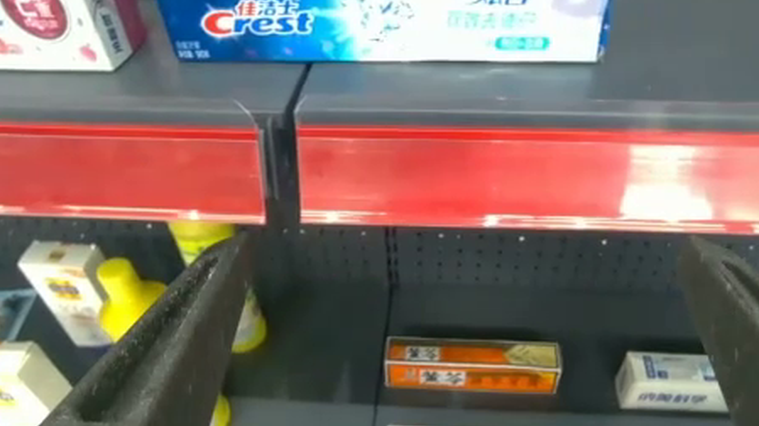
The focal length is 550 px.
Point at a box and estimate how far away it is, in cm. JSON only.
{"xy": [516, 19], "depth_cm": 24.6}
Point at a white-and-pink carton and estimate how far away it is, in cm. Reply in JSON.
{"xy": [46, 24], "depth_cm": 24.2}
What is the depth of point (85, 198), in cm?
24.3
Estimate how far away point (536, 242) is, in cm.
67.5
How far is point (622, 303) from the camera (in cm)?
69.1
